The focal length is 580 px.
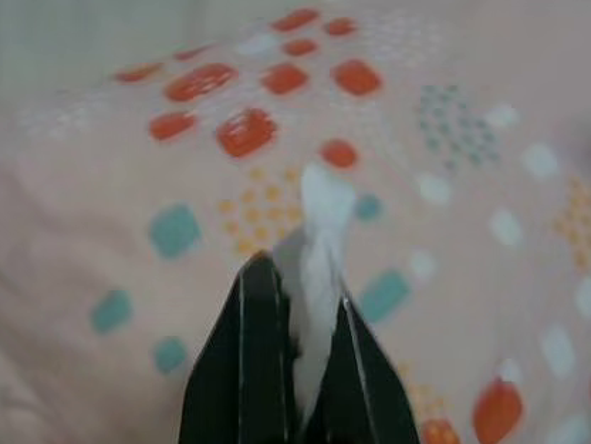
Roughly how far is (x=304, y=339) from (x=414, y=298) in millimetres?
207

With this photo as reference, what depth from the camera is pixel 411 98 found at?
33.6 cm

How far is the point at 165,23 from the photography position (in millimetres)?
563

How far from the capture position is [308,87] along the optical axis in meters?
0.332

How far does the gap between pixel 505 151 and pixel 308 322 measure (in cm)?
27.9

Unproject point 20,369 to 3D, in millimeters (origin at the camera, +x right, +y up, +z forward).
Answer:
(-157, -84, 322)

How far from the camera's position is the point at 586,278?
0.312 m

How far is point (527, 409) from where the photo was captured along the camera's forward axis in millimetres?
286

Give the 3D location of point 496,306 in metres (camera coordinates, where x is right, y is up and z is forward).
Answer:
(0.096, -0.040, 0.290)

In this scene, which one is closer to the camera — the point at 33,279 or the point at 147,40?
the point at 33,279

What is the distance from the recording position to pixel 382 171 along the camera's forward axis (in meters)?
0.305

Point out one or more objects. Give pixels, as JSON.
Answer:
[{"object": "small white scrap", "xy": [323, 219]}]

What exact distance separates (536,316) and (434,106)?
125 mm

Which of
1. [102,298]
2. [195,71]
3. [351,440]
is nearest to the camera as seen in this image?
[351,440]

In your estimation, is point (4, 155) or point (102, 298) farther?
point (4, 155)

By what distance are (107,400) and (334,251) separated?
0.701 feet

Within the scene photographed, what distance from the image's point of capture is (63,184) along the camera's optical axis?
0.294 metres

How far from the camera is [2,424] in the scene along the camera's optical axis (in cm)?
34.2
